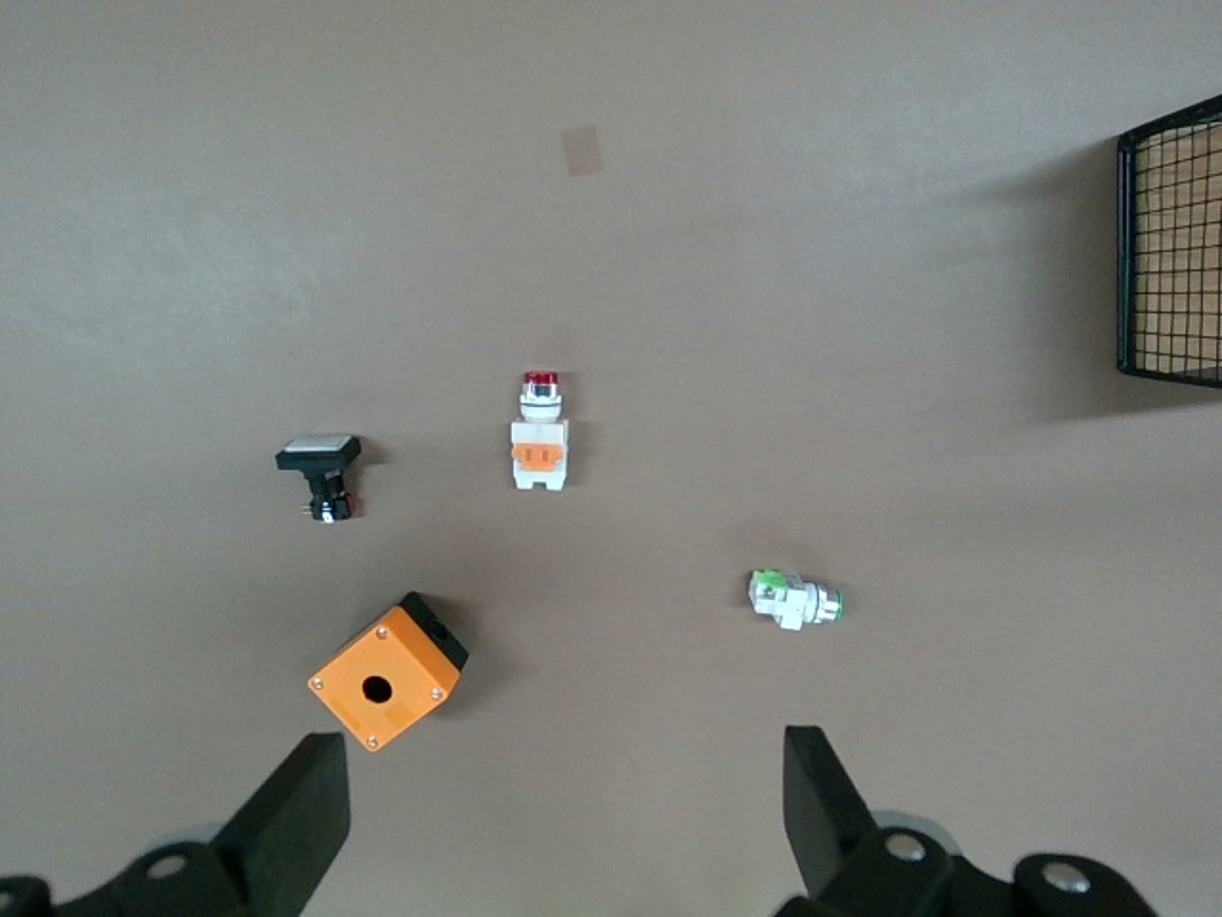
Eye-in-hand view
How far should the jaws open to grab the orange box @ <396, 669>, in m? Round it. About 0.10 meters.
